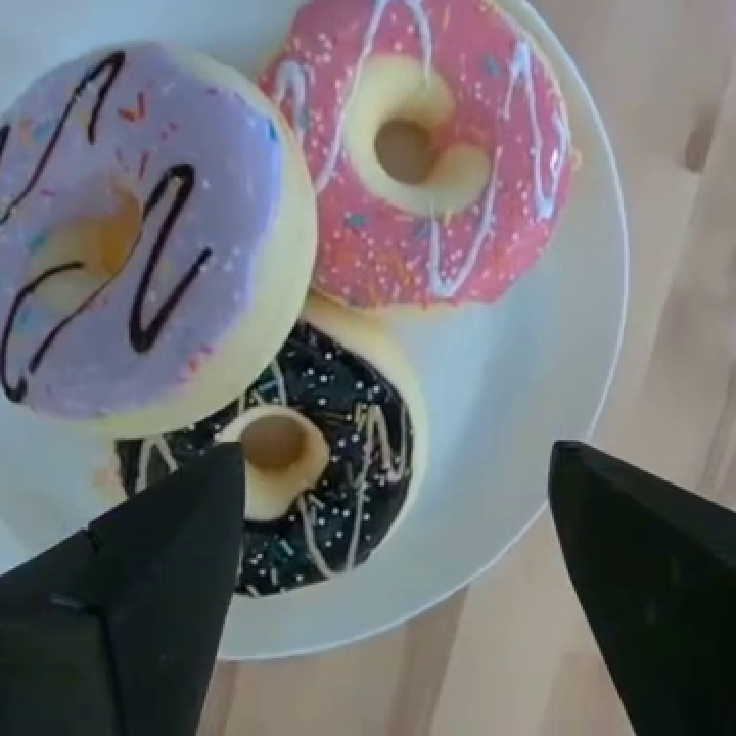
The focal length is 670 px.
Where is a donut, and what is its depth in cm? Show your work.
Position in the image: (138, 225)
Opposite edges: (93, 427), (177, 50)
Apparent size = sqrt((177 - 93)^2 + (427 - 50)^2) = 386 px
Real size: about 7.3 cm
Distance from the camera = focal length * real size / apparent size = 670 * 7.3 / 386 = 12.7 cm
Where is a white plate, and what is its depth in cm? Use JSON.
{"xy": [514, 358], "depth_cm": 19.9}
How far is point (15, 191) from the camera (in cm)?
13.4
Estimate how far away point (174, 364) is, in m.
0.117
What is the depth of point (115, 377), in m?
0.119
